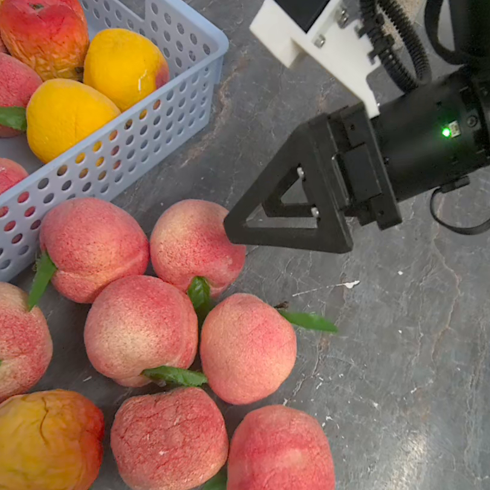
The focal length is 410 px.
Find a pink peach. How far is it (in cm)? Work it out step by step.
Pixel: (142, 316)
Edges: (118, 279), (154, 366)
Size in the image = sqrt((154 - 118)**2 + (366 - 279)**2) = 94 px
Actual size ~ 5.7 cm
Distance from the camera = focal length * actual size / size in the image = 410 * 5.7 / 94 = 24.9 cm
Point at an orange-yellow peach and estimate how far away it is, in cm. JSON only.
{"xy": [29, 457], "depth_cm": 20.8}
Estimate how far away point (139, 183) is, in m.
0.363
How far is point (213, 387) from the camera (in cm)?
27.6
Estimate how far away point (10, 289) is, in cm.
24.4
